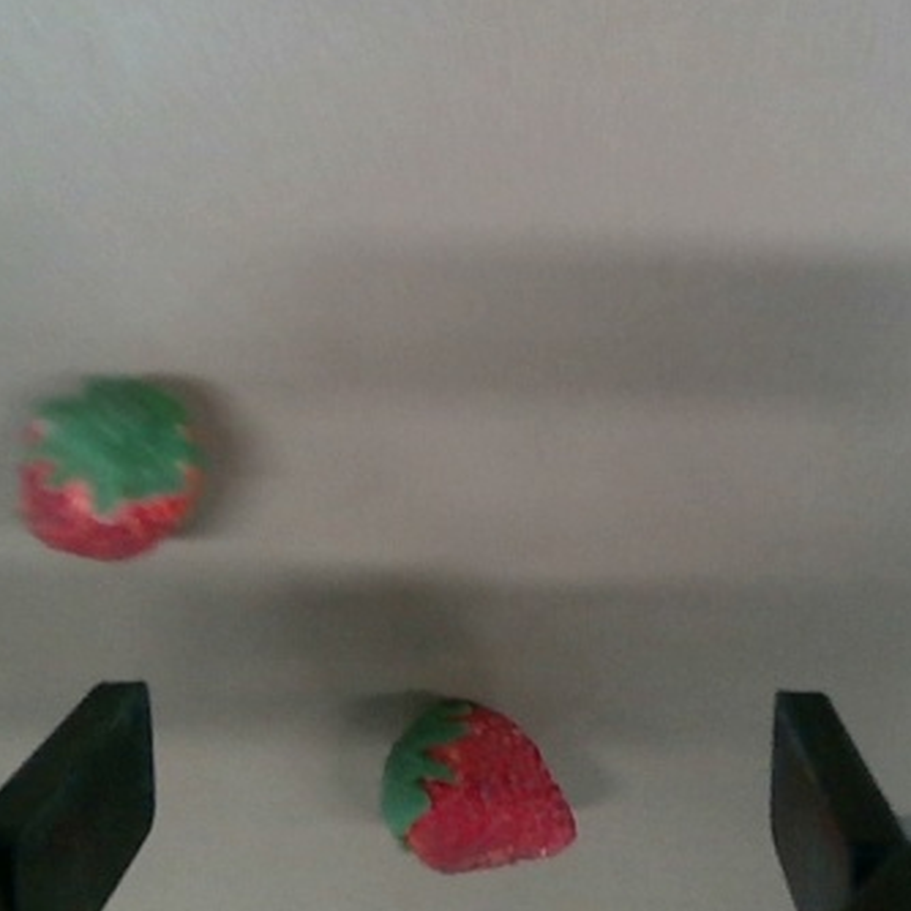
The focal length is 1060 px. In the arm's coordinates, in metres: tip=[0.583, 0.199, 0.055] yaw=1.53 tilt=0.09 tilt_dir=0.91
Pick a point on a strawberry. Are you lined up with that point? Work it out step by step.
Strawberry: at (470, 792)
Where the gripper would land: (467, 562)
Gap right in the image ≈ 0.000 m
Gap up in the image ≈ -0.041 m
Image right, in the arm's axes = (cos(yaw), sin(yaw)) = (cos(1.53), sin(1.53)) = (0.041, 0.999)
Image up, in the arm's axes = (-sin(yaw), cos(yaw)) = (-0.999, 0.041)
Move = gap right × image right + gap up × image up = 0.000 × (0.041, 0.999) + (-0.041) × (-0.999, 0.041) = (0.041, -0.002) m
Goal = tip + move = (0.583, 0.199) + (0.041, -0.002) = (0.624, 0.197) m
Distance to move = √(0.041² + (-0.002)²) = 0.041 m
Lined up (within 0.02 m)? 0.041 ≥ 0.02, so no
